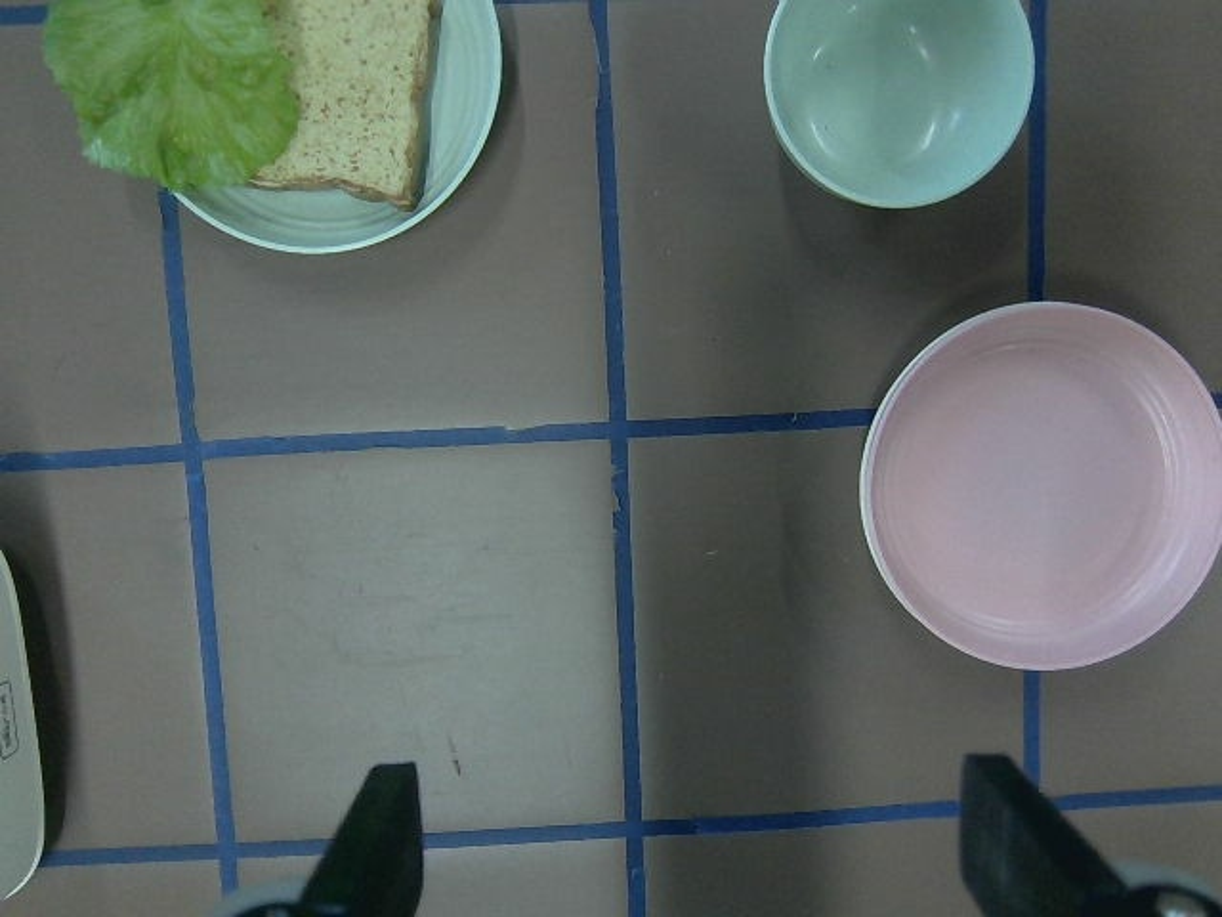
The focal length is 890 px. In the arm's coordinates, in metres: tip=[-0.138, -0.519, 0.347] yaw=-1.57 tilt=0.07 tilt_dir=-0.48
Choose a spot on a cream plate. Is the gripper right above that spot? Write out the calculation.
Cream plate: at (287, 220)
Where the gripper would land: (623, 532)
Error right in the image ~ -0.177 m
Error up in the image ~ 0.176 m
Image right, in the arm's axes = (cos(yaw), sin(yaw)) = (cos(-1.57), sin(-1.57)) = (0.001, -1.000)
Image up, in the arm's axes = (-sin(yaw), cos(yaw)) = (1.000, 0.001)
Move = error right * image right + error up * image up = -0.177 * (0.001, -1.000) + 0.176 * (1.000, 0.001) = (0.176, 0.177) m
New position = tip + move = (-0.138, -0.519) + (0.176, 0.177) = (0.038, -0.342) m
Length of the move = sqrt(0.176**2 + 0.177**2) = 0.250 m
Lined up (within 0.02 m)? 0.250 >= 0.02, so no
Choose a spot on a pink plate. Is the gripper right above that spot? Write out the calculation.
Pink plate: at (1041, 467)
Where the gripper would land: (623, 532)
Error right in the image ~ 0.240 m
Error up in the image ~ 0.032 m
Image right, in the arm's axes = (cos(yaw), sin(yaw)) = (cos(-1.57), sin(-1.57)) = (0.001, -1.000)
Image up, in the arm's axes = (-sin(yaw), cos(yaw)) = (1.000, 0.001)
Move = error right * image right + error up * image up = 0.240 * (0.001, -1.000) + 0.032 * (1.000, 0.001) = (0.032, -0.240) m
New position = tip + move = (-0.138, -0.519) + (0.032, -0.240) = (-0.106, -0.759) m
Length of the move = sqrt(0.032**2 + (-0.240)**2) = 0.242 m
Lined up (within 0.02 m)? 0.242 >= 0.02, so no
